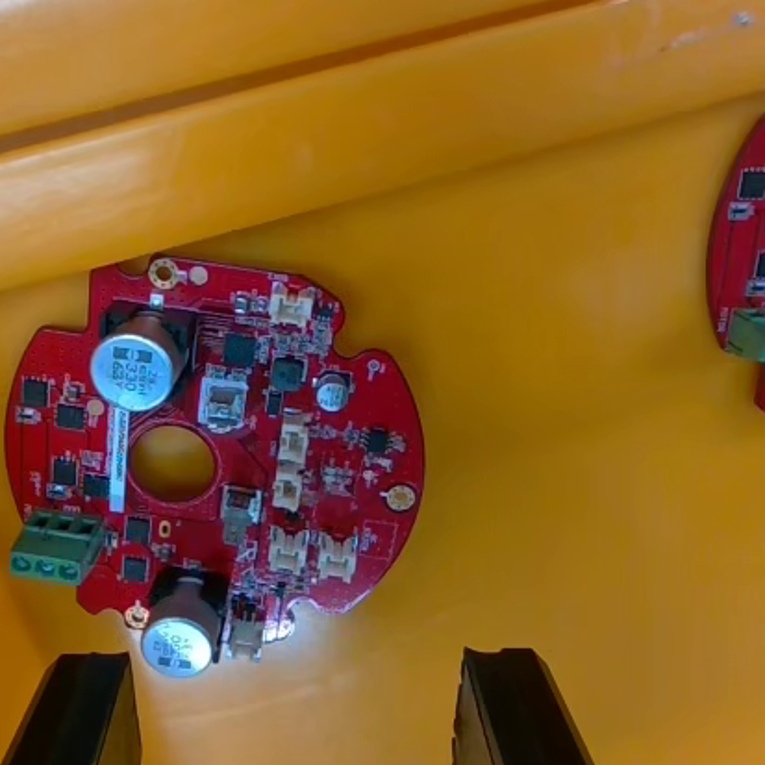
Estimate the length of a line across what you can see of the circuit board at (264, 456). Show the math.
Real size: about 9.1 cm
Opposite edges: (6, 420), (422, 479)
Apparent size = sqrt((422 - 6)^2 + (479 - 420)^2) = 420 px
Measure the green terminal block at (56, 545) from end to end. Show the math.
Real size: about 1.7 cm
Opposite edges: (16, 539), (98, 553)
Apparent size = sqrt((98 - 16)^2 + (553 - 539)^2) = 83 px
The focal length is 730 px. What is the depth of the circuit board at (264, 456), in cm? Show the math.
Distance from the camera = focal length * real size / apparent size = 730 * 9.1 / 420 = 15.8 cm
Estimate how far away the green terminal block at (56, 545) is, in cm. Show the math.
Distance from the camera = focal length * real size / apparent size = 730 * 1.7 / 83 = 15.0 cm
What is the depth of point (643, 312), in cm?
16.7
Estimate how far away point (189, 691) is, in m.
0.190
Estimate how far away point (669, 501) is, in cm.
18.6
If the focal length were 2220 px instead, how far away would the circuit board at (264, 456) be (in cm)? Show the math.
Distance from the camera = focal length * real size / apparent size = 2220 * 9.1 / 420 = 48.1 cm
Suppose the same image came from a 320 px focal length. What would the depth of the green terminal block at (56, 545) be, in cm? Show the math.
Distance from the camera = focal length * real size / apparent size = 320 * 1.7 / 83 = 6.6 cm
